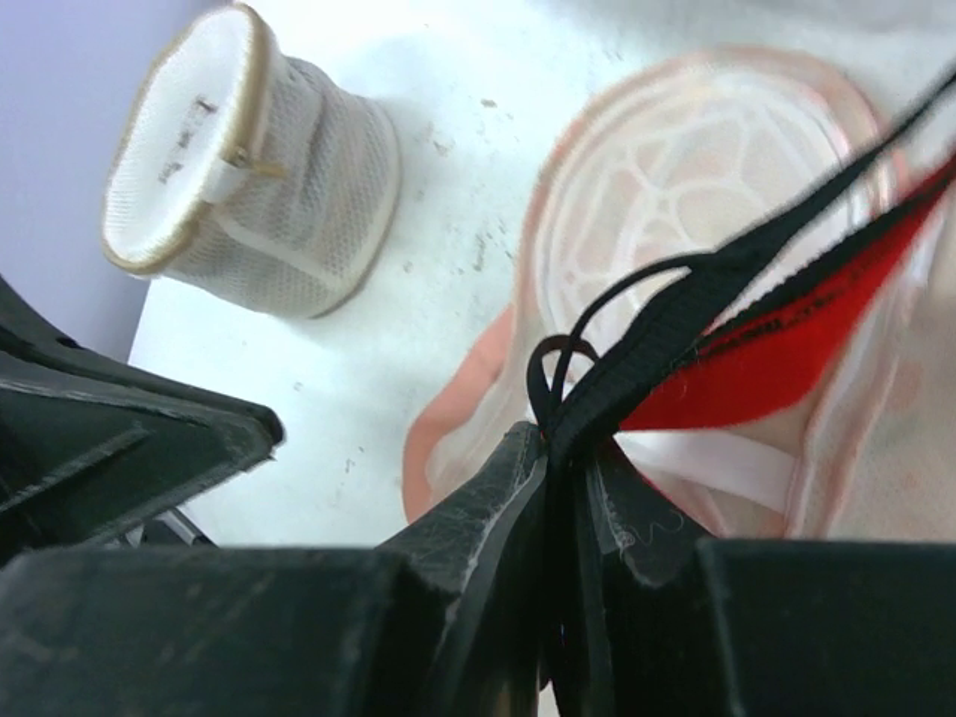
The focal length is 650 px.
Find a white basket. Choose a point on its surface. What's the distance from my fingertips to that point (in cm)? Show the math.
Where the fingertips would meet: pixel (558, 437), depth ≈ 14.9 cm
White basket: pixel (253, 185), depth ≈ 34.1 cm
Forward = object depth - fingertip depth = 34.1 - 14.9 = 19.2 cm
Right of the fingertips ≈ -16.5 cm
Down from the fingertips ≈ -10.9 cm
Distance = √(forward² + right² + down²) = √(19.2² + (-16.5)² + (-10.9)²) = 27.6 cm
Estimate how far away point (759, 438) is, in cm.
24.5
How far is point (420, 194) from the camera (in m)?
0.408
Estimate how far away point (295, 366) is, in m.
0.458
